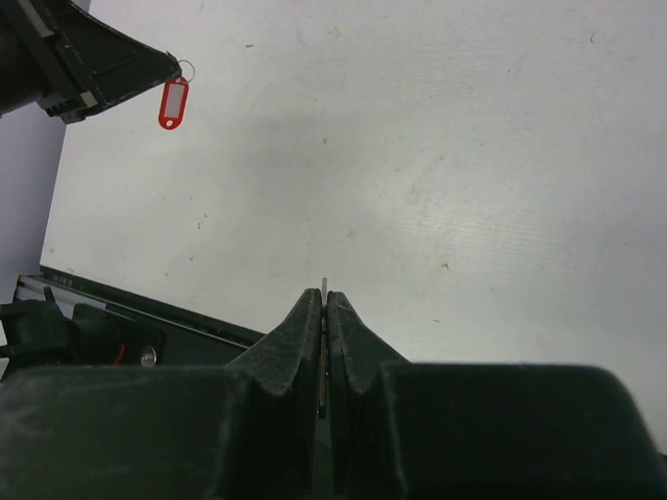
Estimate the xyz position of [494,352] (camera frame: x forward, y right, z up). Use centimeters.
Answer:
(34.5, 13.8, -8.8)

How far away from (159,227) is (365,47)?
1.158 ft

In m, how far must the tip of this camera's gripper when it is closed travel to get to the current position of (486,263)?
0.247

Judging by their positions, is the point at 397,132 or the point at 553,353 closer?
the point at 553,353

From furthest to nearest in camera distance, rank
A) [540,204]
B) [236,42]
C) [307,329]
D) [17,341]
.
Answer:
[236,42] > [17,341] > [540,204] > [307,329]

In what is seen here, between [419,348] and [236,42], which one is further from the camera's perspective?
[236,42]

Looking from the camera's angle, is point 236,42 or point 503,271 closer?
point 503,271

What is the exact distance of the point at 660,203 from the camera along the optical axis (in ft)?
0.985

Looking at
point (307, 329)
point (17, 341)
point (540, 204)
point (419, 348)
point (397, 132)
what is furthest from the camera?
point (17, 341)

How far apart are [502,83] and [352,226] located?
0.190 m

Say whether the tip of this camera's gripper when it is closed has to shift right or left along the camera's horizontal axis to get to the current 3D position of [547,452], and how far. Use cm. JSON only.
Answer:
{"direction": "right", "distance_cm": 1.9}

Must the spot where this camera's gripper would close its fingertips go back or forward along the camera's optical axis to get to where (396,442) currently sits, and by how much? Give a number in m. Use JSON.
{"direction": "back", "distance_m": 0.116}

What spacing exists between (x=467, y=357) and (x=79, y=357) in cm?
46.1

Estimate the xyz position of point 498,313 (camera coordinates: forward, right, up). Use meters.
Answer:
(0.346, 0.142, -0.055)

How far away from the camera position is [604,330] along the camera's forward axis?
1.013ft

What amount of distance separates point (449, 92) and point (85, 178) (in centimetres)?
58.3

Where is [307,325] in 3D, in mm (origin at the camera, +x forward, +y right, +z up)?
(106, -6, -20)

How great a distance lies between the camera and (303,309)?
0.119m

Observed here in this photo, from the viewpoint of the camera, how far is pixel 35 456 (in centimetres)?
2.9

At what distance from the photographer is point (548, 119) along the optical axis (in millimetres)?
342

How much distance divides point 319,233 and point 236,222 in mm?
119

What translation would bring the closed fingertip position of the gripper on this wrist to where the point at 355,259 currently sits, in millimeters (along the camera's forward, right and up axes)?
(266, 28, 7)

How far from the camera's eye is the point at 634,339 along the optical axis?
0.984 feet

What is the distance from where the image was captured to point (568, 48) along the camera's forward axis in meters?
0.341

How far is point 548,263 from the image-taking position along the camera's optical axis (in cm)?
33.2

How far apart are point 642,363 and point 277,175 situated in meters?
0.379

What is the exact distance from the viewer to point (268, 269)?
46.6cm
